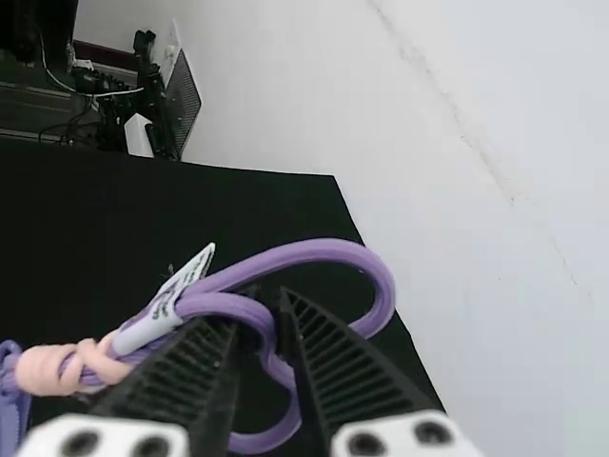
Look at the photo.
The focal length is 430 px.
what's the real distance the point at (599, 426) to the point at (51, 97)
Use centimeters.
176.7
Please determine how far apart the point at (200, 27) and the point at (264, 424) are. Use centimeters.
119.4
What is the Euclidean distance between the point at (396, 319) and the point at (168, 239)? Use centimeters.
31.9
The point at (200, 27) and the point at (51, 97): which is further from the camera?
point at (51, 97)
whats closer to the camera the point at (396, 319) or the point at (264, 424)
point at (264, 424)
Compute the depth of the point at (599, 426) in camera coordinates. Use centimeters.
40.2
